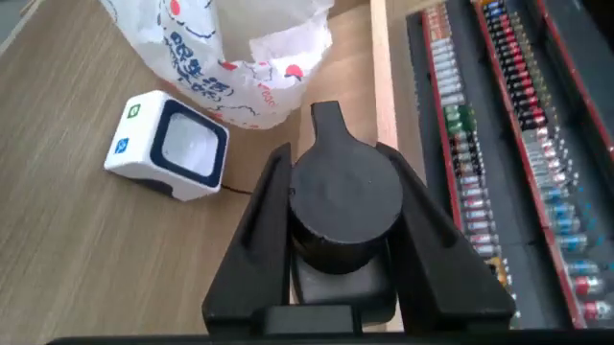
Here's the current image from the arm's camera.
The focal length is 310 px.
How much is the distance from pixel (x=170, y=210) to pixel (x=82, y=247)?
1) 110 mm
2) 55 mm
1
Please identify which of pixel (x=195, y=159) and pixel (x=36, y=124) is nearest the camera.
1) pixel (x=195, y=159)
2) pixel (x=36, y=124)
2
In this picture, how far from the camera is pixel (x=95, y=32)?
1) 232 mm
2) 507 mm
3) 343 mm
3
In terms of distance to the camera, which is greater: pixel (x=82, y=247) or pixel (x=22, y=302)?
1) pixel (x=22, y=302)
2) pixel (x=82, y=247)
2
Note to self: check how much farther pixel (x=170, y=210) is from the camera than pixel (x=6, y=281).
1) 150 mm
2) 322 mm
1
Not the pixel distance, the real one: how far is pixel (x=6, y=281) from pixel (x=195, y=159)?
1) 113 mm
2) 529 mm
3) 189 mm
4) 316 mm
3
